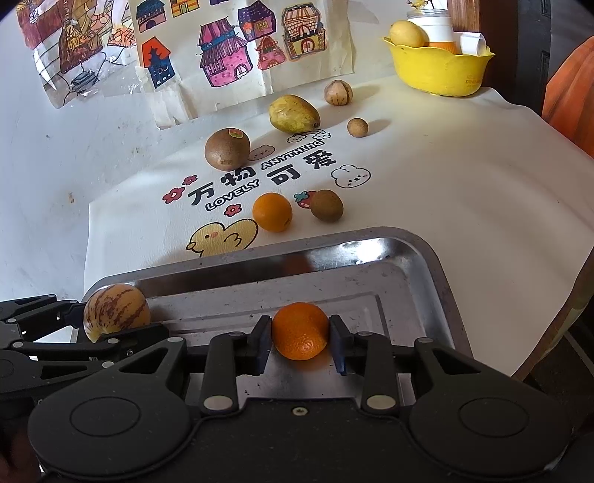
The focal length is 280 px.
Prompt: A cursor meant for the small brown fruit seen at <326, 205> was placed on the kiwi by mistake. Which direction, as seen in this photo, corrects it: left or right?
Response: right

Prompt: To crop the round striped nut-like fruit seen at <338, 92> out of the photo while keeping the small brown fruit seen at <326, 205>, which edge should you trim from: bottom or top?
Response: top

